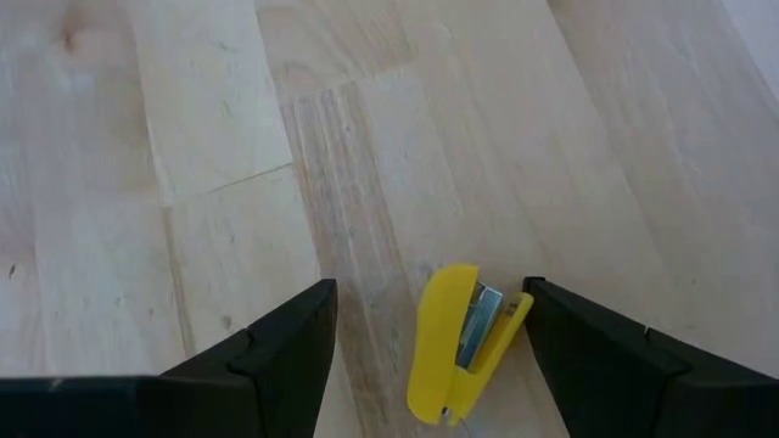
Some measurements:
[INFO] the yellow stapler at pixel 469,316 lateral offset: right: 7mm
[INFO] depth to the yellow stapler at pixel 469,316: 88mm
